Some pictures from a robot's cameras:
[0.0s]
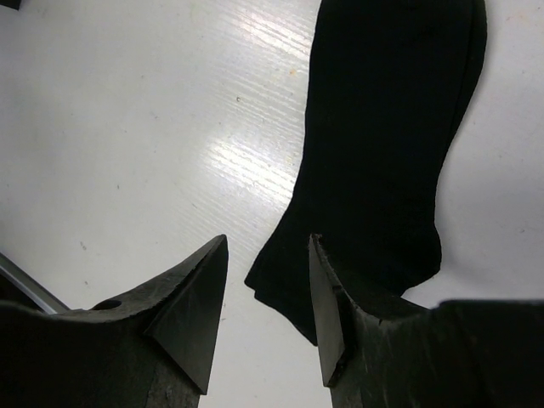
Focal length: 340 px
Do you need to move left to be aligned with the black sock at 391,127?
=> No
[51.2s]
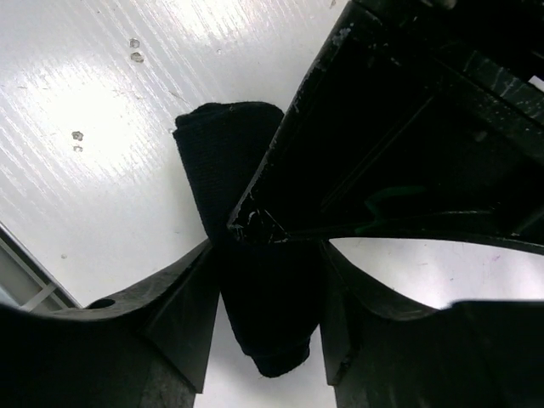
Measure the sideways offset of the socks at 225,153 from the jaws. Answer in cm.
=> left 1.3
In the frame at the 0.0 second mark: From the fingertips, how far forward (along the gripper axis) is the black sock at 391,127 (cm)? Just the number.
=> 8.0
